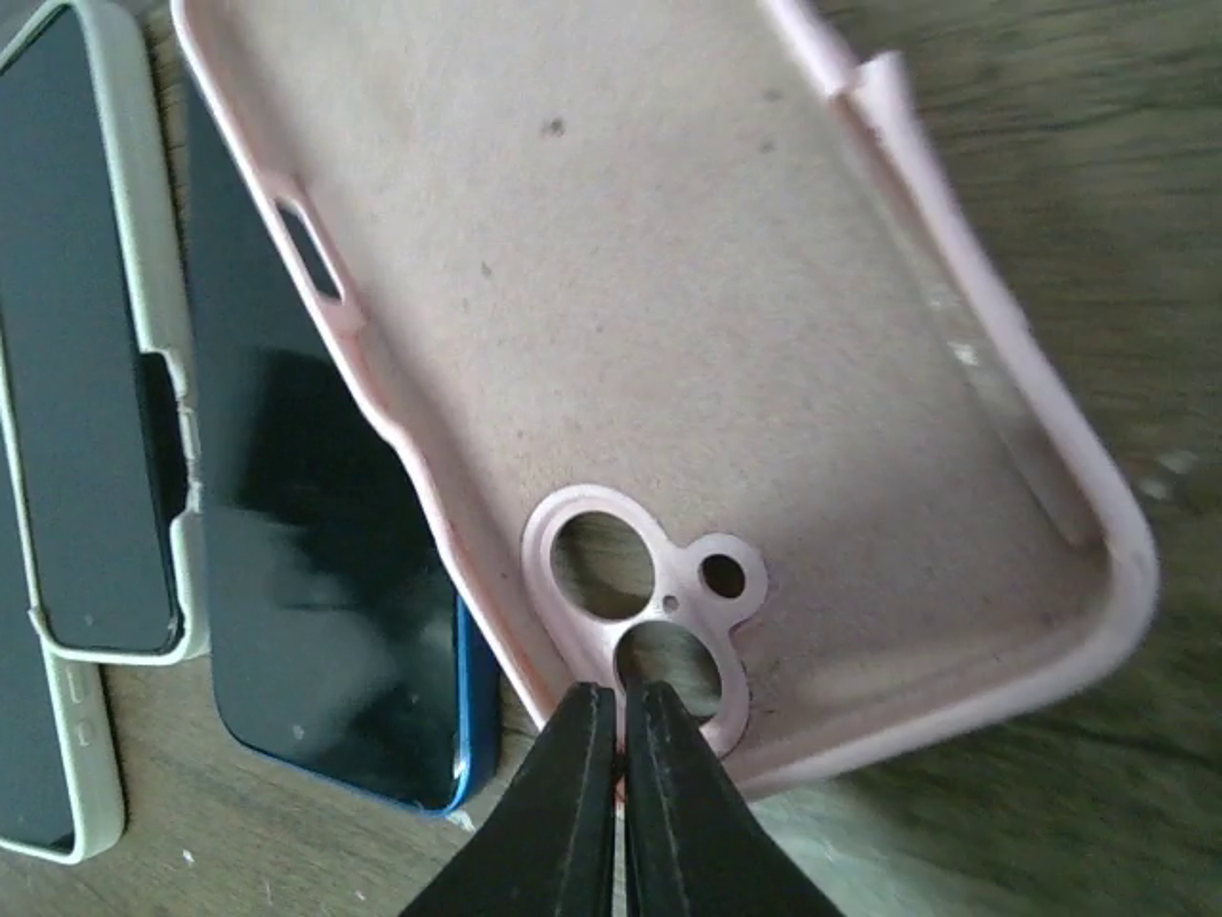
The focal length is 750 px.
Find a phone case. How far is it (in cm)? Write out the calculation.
Pixel: (659, 277)
Endpoints: (405, 463), (942, 176)
Size in the image = √((942 − 405)² + (463 − 176)²) = 609 px
True size ≈ 7.5 cm
Distance = focal length × true size ÷ size in the image = 750 × 7.5 ÷ 609 = 9.2 cm
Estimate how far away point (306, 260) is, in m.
0.11
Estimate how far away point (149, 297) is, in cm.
15.9
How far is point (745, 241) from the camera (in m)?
0.09
